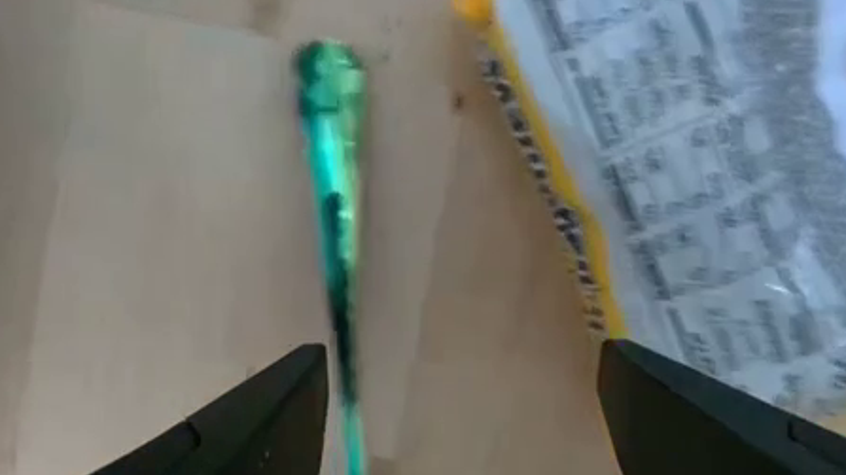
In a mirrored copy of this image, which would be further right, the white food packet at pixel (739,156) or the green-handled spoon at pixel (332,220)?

the green-handled spoon

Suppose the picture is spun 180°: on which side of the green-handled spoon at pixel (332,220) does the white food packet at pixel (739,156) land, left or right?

left

